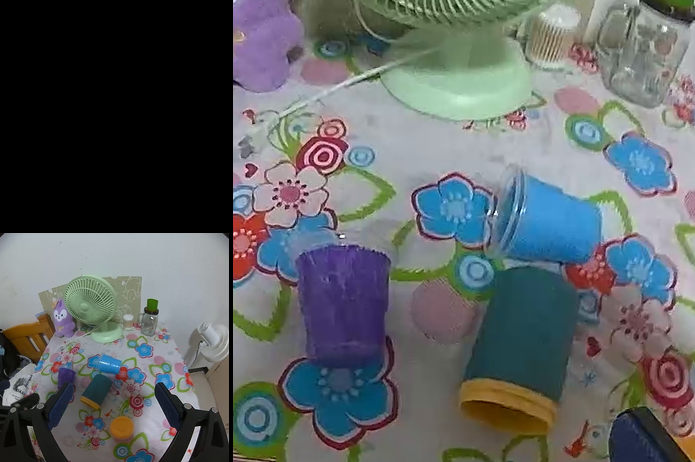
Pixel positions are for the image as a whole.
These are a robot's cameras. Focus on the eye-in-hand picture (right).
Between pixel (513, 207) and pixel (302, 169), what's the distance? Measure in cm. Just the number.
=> 20.6
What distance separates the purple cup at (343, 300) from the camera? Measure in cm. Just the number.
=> 30.6
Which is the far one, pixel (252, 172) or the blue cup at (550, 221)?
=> pixel (252, 172)
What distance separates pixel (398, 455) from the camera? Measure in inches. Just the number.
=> 12.1
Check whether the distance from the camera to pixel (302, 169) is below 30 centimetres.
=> No
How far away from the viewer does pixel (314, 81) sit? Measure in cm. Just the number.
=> 52.2
